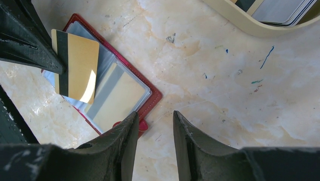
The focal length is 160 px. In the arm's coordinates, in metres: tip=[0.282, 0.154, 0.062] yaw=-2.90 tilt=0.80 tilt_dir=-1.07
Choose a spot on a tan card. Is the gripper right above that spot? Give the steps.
Tan card: pixel (113, 96)
Spot straight below the gripper: (166, 104)
Offset right in the picture ≈ -0.066 m
Offset up in the picture ≈ 0.009 m
Picture right, in the arm's axes = (cos(yaw), sin(yaw)) = (cos(-2.90), sin(-2.90)) = (-0.971, -0.239)
Picture up, in the arm's axes = (-sin(yaw), cos(yaw)) = (0.239, -0.971)
Move = offset right × picture right + offset up × picture up = -0.066 × (-0.971, -0.239) + 0.009 × (0.239, -0.971) = (0.066, 0.007) m
Target = tip + move = (0.282, 0.154) + (0.066, 0.007) = (0.348, 0.161) m
Distance to move = √(0.066² + 0.007²) = 0.066 m
Lined up (within 0.02 m)? 0.066 ≥ 0.02, so no
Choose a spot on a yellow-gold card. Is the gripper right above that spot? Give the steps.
Yellow-gold card: pixel (75, 65)
Spot straight below the gripper: (166, 104)
Offset right in the picture ≈ -0.108 m
Offset up in the picture ≈ 0.046 m
Picture right, in the arm's axes = (cos(yaw), sin(yaw)) = (cos(-2.90), sin(-2.90)) = (-0.971, -0.239)
Picture up, in the arm's axes = (-sin(yaw), cos(yaw)) = (0.239, -0.971)
Move = offset right × picture right + offset up × picture up = -0.108 × (-0.971, -0.239) + 0.046 × (0.239, -0.971) = (0.116, -0.019) m
Target = tip + move = (0.282, 0.154) + (0.116, -0.019) = (0.398, 0.135) m
Distance to move = √(0.116² + (-0.019)²) = 0.118 m
Lined up (within 0.02 m)? 0.118 ≥ 0.02, so no
